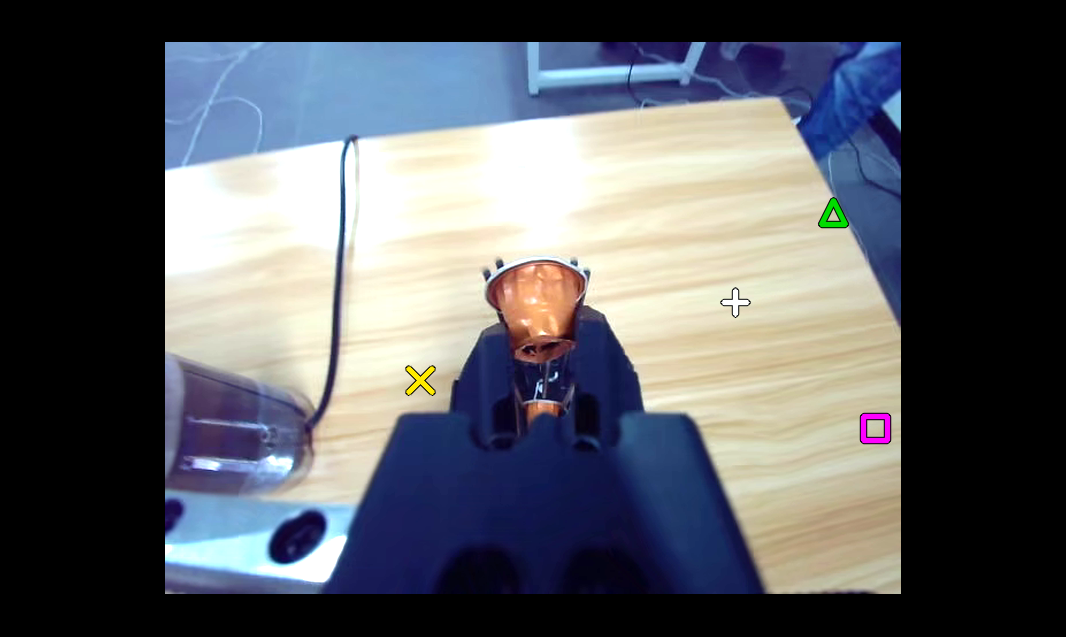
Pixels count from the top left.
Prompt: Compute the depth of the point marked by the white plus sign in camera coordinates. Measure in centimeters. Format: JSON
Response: {"estimate_cm": 37.3}

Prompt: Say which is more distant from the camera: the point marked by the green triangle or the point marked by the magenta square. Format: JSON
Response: {"estimate": "point marked by the green triangle"}

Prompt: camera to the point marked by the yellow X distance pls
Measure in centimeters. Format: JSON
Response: {"estimate_cm": 33.8}

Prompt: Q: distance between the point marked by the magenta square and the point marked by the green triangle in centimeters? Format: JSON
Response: {"estimate_cm": 26.0}

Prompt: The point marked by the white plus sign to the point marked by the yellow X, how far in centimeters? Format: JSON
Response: {"estimate_cm": 34.3}

